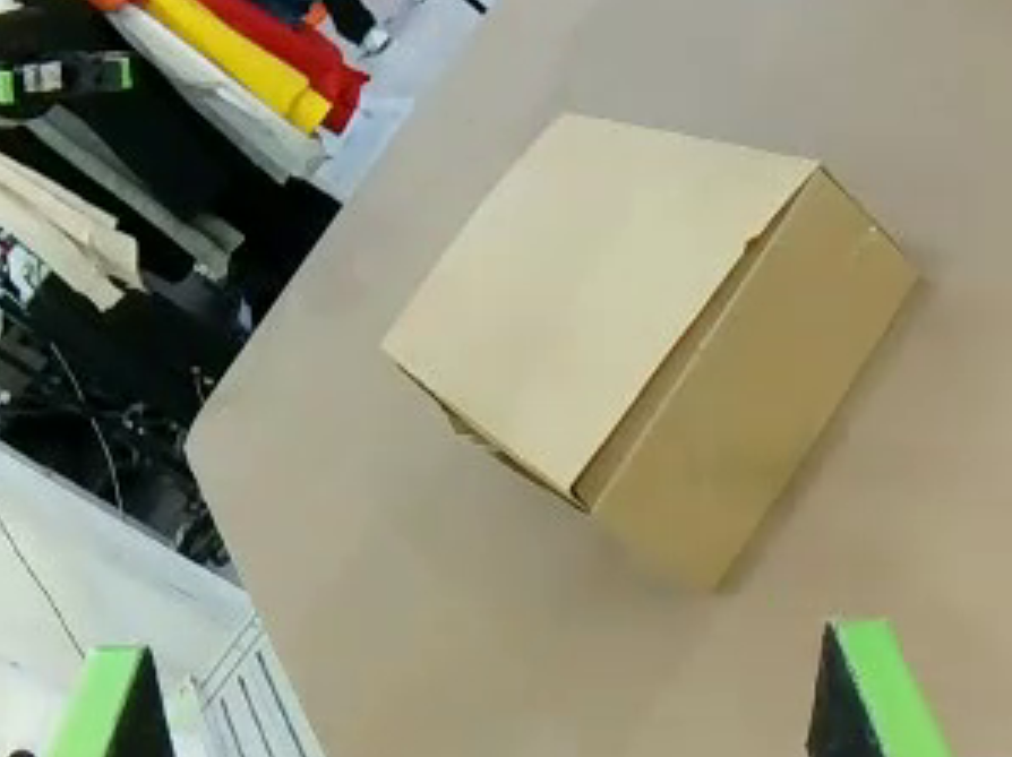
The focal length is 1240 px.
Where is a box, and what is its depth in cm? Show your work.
Location: (660, 307)
Opposite edges: (536, 482), (771, 153)
Size in the image = √((771 - 536)² + (482 - 153)²) = 404 px
Actual size ≈ 18.2 cm
Distance from the camera = focal length · actual size / size in the image = 1240 · 18.2 / 404 = 55.9 cm
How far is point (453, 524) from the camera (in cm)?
74.3
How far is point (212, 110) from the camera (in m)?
2.041
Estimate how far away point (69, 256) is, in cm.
207.9
